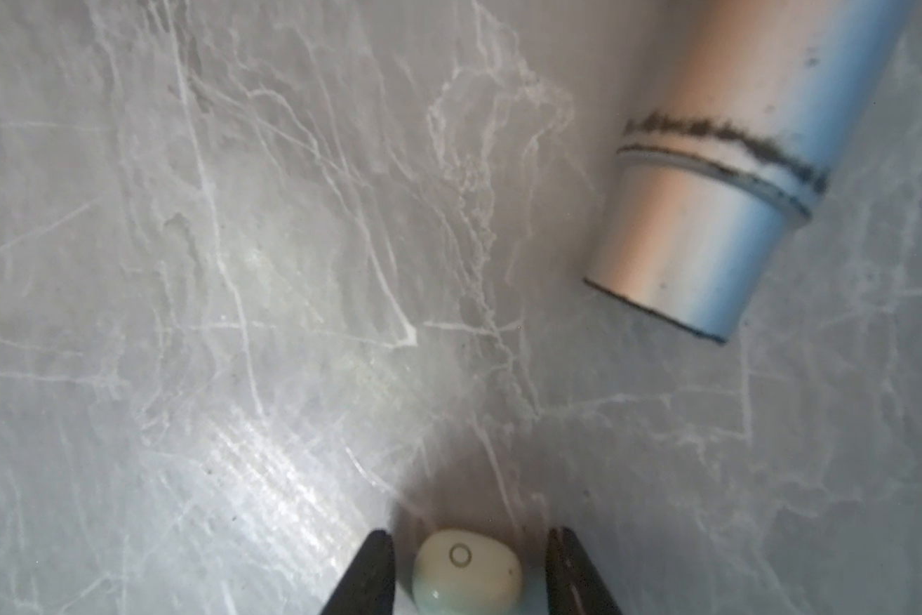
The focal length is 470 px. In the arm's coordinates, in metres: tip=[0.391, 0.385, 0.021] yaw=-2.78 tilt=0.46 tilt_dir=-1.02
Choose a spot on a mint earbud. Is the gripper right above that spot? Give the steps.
Mint earbud: at (467, 580)
Going straight down, the gripper lands at: (463, 552)
Error right in the picture ≈ 0.000 m
Error up in the picture ≈ -0.002 m
Picture right, in the arm's axes = (cos(yaw), sin(yaw)) = (cos(-2.78), sin(-2.78)) = (-0.935, -0.354)
Picture up, in the arm's axes = (-sin(yaw), cos(yaw)) = (0.354, -0.935)
Move = error right × picture right + error up × picture up = 0.000 × (-0.935, -0.354) + (-0.002) × (0.354, -0.935) = (-0.001, 0.002) m
New position = tip + move = (0.391, 0.385) + (-0.001, 0.002) = (0.390, 0.387) m
Distance to move = √((-0.001)² + 0.002²) = 0.002 m
Lined up (within 0.02 m)? 0.002 < 0.02, so yes
